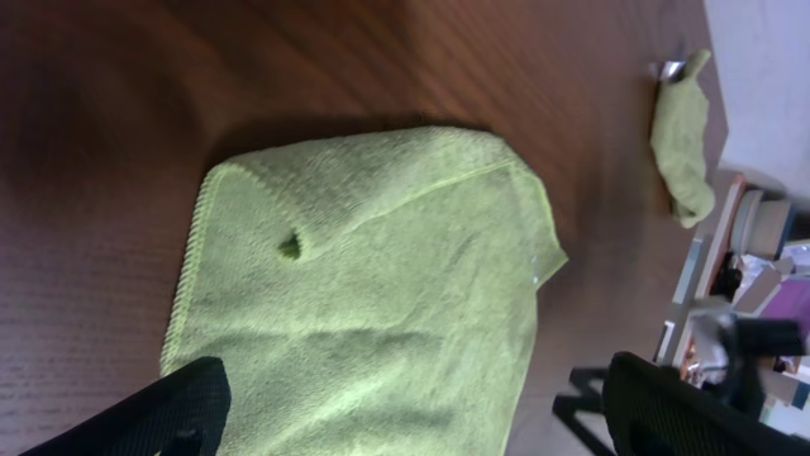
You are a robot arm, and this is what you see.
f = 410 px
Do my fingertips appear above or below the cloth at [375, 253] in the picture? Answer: In the picture, the fingertips are below the cloth at [375, 253].
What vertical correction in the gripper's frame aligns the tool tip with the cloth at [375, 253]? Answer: It's 33 mm down.
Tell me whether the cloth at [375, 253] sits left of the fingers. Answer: yes
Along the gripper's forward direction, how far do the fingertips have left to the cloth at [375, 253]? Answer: The cloth at [375, 253] is 114 mm ahead.
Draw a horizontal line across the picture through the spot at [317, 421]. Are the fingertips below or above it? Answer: The fingertips appear above the spot at [317, 421] in the picture.
